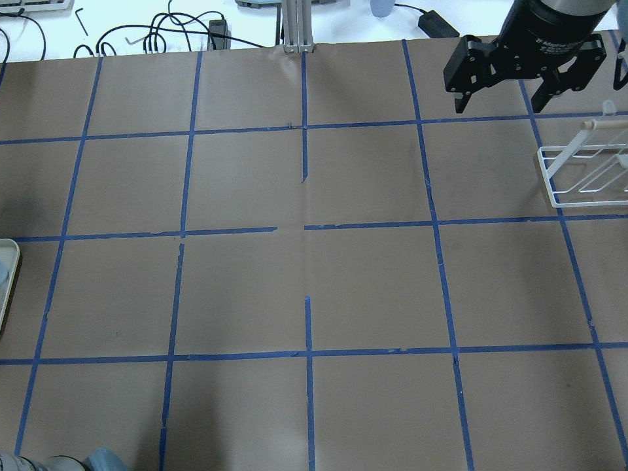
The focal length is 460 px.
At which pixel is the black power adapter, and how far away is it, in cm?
(431, 23), 116.4 cm
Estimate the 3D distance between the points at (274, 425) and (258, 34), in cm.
96.5
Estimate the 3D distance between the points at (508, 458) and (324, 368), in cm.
31.3
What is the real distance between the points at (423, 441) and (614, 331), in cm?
37.9
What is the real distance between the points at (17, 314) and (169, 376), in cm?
31.9
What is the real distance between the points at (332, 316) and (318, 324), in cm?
2.8
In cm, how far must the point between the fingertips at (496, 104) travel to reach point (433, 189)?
35.6
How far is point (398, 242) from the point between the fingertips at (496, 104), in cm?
35.6
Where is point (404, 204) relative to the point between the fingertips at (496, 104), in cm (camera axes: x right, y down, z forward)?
-3.1, 9.8, 34.2
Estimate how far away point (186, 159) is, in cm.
96.6
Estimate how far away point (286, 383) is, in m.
0.767
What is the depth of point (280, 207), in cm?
90.4
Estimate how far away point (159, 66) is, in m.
1.083
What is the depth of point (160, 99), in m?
1.040
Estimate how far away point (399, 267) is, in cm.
84.0
